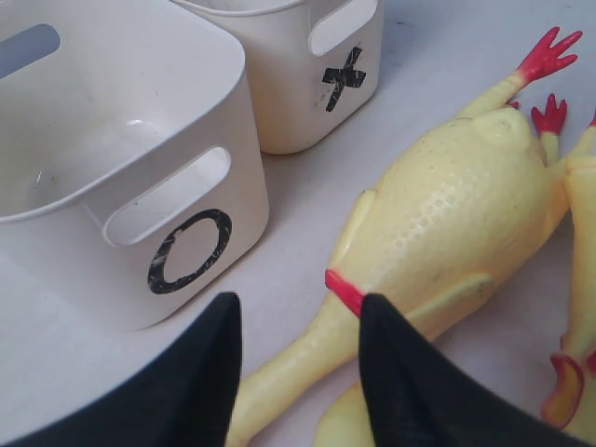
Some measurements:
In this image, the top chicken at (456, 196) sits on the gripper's right.
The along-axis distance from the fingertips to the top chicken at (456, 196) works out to 10 centimeters.
